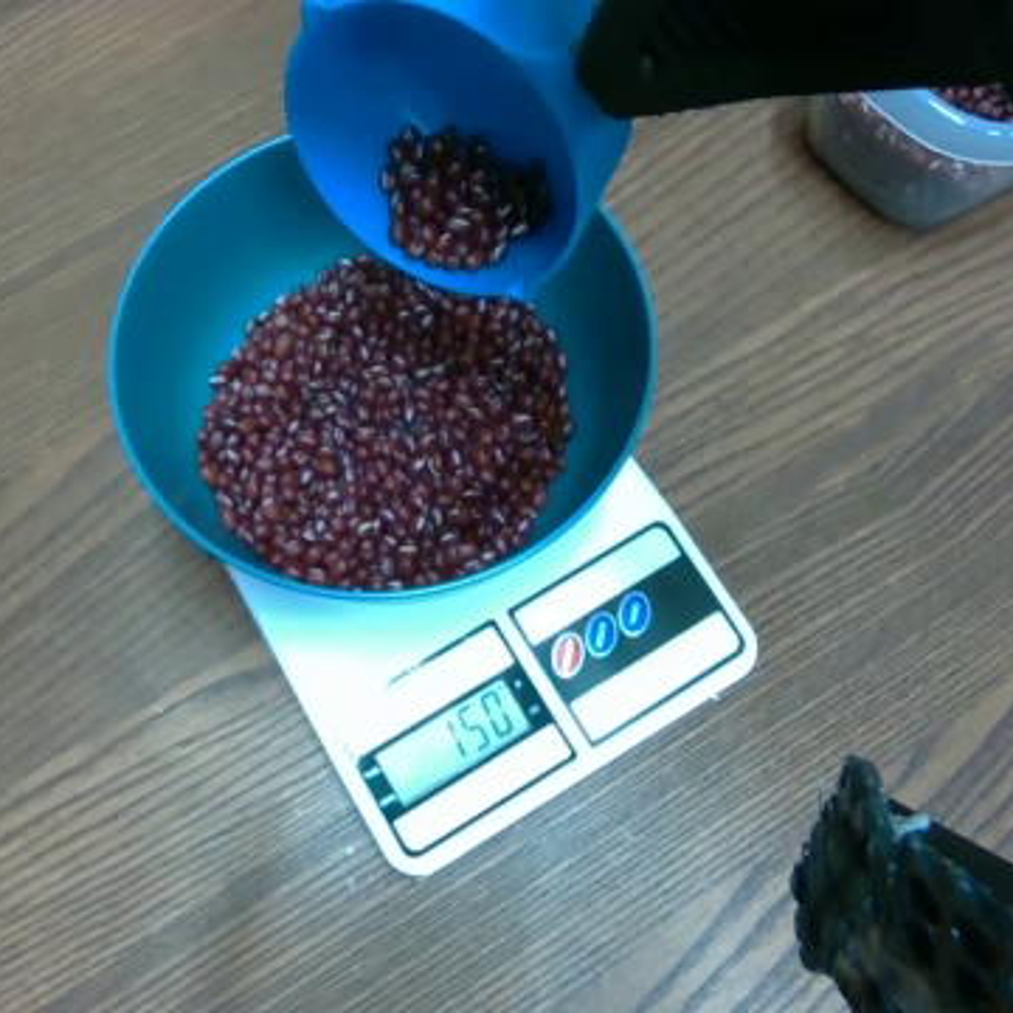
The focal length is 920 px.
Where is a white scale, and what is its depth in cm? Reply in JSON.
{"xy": [479, 690], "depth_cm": 32.2}
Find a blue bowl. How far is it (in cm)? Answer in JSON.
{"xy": [249, 237], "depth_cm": 32.6}
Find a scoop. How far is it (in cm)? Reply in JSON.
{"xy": [434, 66], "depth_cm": 21.9}
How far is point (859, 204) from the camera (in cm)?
40.6
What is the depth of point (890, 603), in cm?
34.3
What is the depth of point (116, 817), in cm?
33.1
